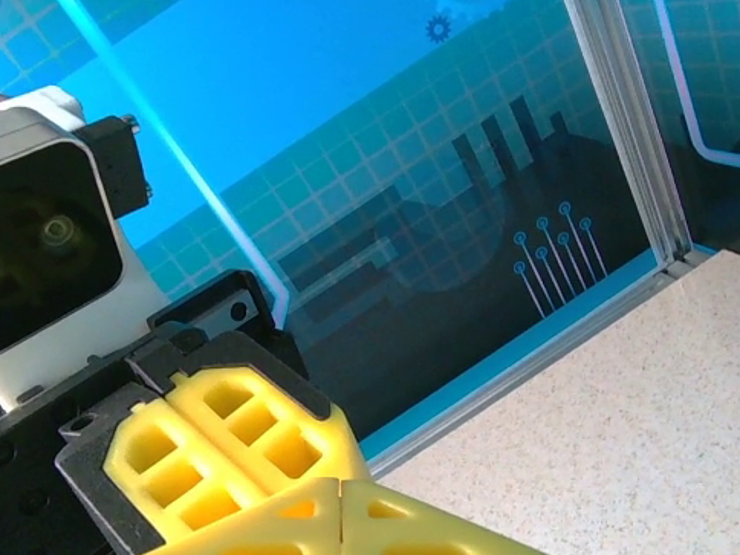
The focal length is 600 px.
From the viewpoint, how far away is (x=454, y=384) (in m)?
0.875

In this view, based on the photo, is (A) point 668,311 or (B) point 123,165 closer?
(B) point 123,165

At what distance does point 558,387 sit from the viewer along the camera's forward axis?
2.489 ft

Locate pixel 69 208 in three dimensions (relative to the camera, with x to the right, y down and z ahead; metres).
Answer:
(-0.065, -0.015, 0.125)

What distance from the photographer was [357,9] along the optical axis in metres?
0.666

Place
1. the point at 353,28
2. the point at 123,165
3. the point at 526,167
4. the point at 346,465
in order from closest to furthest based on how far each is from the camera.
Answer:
the point at 346,465, the point at 123,165, the point at 353,28, the point at 526,167

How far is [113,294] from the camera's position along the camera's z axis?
0.144m

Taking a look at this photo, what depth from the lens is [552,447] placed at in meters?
0.693

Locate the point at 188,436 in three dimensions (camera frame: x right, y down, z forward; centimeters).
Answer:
(-3.8, 3.4, 12.4)

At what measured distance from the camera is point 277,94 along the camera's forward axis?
672mm

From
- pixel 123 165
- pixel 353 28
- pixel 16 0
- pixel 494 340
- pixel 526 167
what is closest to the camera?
pixel 123 165

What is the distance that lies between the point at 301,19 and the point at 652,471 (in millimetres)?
598

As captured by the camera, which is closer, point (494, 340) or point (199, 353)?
point (199, 353)

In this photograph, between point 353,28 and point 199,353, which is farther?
point 353,28

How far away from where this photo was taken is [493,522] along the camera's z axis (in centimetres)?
65.1

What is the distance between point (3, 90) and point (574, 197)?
69.9cm

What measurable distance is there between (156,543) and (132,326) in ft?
0.210

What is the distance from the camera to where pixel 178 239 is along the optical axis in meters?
0.695

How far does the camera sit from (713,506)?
557mm

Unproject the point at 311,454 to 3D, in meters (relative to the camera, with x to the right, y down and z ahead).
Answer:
(-0.013, 0.037, 0.125)

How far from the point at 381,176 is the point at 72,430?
636 mm

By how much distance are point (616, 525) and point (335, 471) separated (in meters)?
0.564

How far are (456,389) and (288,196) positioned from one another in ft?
1.214
